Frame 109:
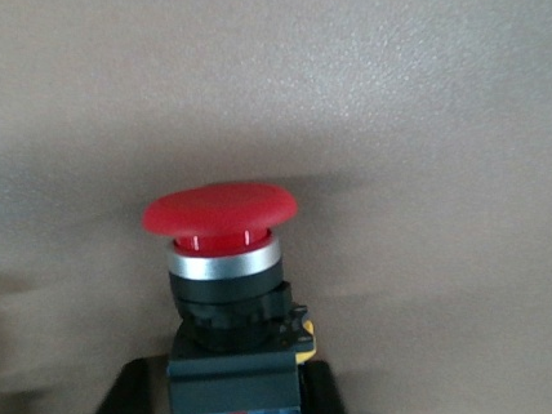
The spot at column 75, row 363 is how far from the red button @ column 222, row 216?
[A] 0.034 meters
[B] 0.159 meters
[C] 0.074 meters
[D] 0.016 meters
C

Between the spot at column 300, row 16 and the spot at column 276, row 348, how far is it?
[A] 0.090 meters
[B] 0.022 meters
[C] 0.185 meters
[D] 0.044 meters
A

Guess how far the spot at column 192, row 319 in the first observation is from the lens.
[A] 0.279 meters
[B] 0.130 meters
B

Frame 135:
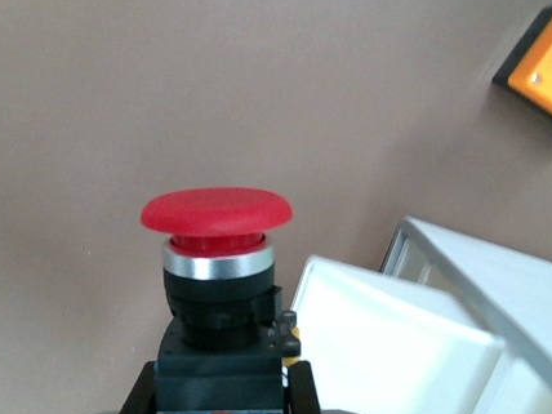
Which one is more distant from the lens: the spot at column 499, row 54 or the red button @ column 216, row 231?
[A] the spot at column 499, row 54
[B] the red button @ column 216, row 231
A

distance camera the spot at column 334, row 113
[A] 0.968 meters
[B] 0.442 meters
B

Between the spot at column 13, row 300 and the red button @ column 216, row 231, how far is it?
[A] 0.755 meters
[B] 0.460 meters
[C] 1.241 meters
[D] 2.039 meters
B

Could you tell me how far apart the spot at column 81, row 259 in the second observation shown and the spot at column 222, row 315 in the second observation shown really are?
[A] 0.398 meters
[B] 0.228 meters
A

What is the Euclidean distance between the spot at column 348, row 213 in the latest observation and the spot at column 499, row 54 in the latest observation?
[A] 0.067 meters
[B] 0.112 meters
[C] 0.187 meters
C

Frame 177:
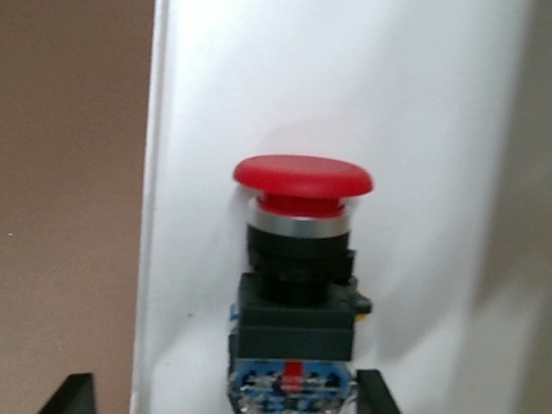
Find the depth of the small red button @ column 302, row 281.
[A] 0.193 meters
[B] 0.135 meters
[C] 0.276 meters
A

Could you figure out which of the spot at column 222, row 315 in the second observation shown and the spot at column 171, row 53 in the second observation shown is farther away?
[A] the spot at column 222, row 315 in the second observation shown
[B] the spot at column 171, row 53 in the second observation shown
B

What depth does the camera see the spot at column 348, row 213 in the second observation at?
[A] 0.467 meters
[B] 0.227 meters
A

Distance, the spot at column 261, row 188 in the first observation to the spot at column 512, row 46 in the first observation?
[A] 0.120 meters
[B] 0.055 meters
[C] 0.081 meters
C

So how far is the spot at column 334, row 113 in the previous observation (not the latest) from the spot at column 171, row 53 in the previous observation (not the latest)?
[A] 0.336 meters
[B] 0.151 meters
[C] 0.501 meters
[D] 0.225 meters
B

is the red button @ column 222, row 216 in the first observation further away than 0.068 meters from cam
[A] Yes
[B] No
A

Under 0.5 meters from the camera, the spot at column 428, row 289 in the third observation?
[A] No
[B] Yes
B

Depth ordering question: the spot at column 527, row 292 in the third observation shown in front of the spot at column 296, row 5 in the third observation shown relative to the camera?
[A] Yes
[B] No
B

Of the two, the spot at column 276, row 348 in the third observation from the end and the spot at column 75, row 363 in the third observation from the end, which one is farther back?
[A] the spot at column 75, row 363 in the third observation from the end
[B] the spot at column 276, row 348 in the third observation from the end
A

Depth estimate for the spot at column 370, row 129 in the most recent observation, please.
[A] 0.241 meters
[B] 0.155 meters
A

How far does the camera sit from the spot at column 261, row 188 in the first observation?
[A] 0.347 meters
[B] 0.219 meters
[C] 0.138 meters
C

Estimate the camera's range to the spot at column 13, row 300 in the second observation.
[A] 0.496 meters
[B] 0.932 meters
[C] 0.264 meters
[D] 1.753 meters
A

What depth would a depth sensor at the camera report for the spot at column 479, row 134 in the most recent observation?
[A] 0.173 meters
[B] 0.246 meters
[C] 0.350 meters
B

